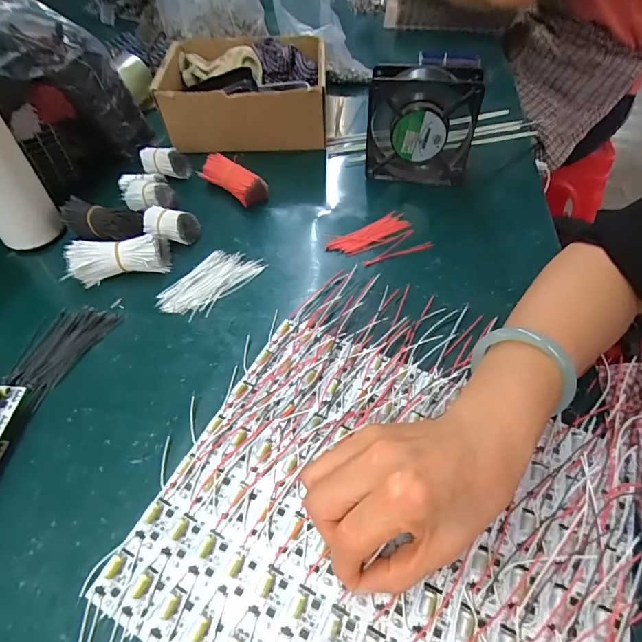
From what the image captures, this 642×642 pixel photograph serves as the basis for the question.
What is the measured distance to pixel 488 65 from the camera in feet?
2.63

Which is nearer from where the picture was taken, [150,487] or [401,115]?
[150,487]

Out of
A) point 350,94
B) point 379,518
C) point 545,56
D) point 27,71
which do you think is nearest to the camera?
point 379,518

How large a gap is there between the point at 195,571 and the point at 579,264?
1.155ft

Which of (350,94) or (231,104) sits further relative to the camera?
(350,94)

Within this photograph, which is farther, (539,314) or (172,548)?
(539,314)

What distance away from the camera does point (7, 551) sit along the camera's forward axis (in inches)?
10.33

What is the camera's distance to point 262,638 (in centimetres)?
23.2

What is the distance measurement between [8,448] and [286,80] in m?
0.53

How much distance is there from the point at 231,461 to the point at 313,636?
0.12m

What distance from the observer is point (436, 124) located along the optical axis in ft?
1.45

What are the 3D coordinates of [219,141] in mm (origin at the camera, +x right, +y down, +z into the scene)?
(-133, -235, 533)

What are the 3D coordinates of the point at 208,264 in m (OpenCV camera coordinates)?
(-0.117, -0.059, 0.422)

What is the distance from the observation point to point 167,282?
410 millimetres

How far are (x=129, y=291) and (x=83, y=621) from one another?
0.27 metres

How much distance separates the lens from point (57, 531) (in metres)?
0.27

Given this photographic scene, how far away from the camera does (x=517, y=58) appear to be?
811 mm

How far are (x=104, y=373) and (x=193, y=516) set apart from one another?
148 mm

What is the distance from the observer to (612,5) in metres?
0.76

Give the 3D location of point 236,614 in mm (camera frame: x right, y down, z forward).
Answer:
(-50, 173, 239)

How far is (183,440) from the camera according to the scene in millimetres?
309

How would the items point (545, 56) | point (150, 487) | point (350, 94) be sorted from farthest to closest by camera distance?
point (545, 56)
point (350, 94)
point (150, 487)

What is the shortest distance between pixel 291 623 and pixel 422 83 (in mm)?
477
